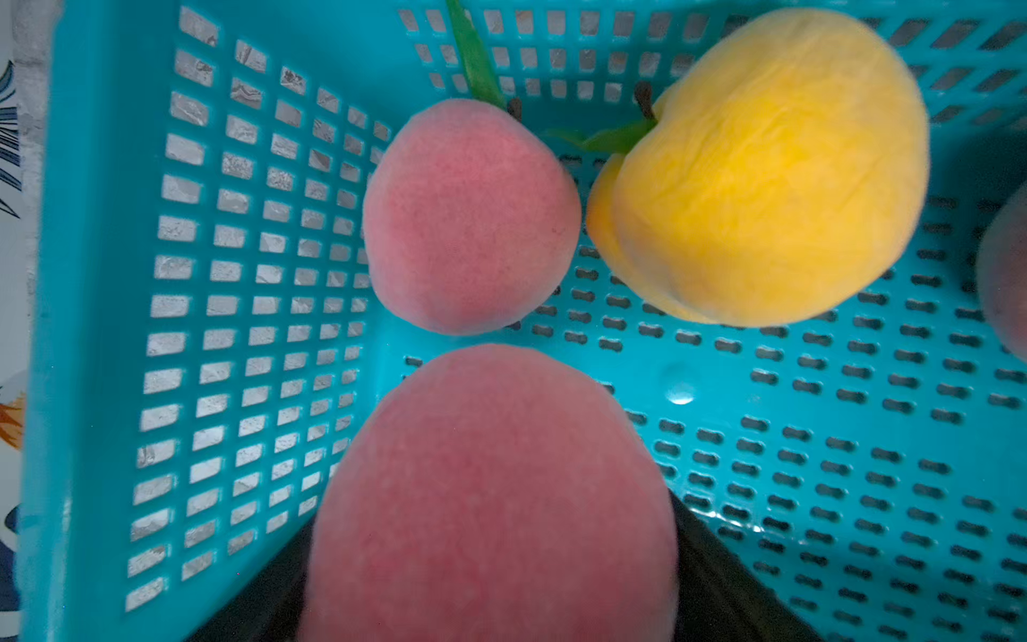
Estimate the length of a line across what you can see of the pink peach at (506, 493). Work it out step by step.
Actual span ≈ 7.1 cm
Edge pixels: (326, 493), (667, 493)
Apparent span = 667 - 326 = 341 px
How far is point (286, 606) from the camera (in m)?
0.06
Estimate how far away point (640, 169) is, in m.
0.09
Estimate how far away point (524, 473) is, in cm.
6.6
